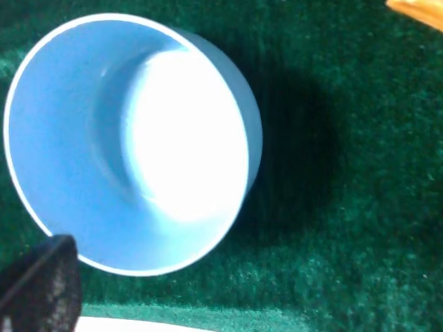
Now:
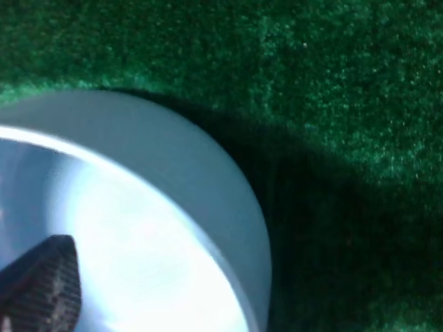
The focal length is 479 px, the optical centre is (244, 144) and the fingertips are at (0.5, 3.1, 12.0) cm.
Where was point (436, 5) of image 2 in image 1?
out of view
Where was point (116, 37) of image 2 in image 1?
out of view
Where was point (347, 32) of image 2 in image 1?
out of view
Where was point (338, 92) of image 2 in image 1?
[303, 28]
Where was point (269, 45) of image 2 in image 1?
[262, 0]
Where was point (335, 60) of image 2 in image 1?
[301, 8]
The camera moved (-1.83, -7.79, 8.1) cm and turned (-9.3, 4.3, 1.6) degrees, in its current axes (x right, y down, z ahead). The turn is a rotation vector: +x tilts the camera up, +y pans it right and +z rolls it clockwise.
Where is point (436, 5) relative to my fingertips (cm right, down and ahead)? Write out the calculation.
Same point in image 1: out of view, so can't triangulate
Depth by eye ≈ 12.9 cm
Right of the camera = (x − centre x) × depth / focal length = (436 − 244) × 12.9 / 479 = 5.2 cm
Down from the camera = (y − centre y) × depth / focal length = (5 − 144) × 12.9 / 479 = -3.7 cm
Offset = (right, down, depth) − fingertips = (5.2, -3.7, 12.9) − (0.5, 3.1, 12.0) = (4.7, -6.8, 0.9) cm
Between the fingers? no
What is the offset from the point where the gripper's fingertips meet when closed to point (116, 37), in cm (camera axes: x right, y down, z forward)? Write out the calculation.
Same point in image 1: out of view, so can't triangulate
Depth by eye ≈ 14.7 cm
Right of the camera = (x − centre x) × depth / focal length = (116 − 244) × 14.7 / 479 = -3.9 cm
Down from the camera = (y − centre y) × depth / focal length = (37 − 144) × 14.7 / 479 = -3.3 cm
Offset = (right, down, depth) − fingertips = (-3.9, -3.3, 14.7) − (0.5, 3.1, 12.0) = (-4.4, -6.4, 2.7) cm
Between the fingers? no
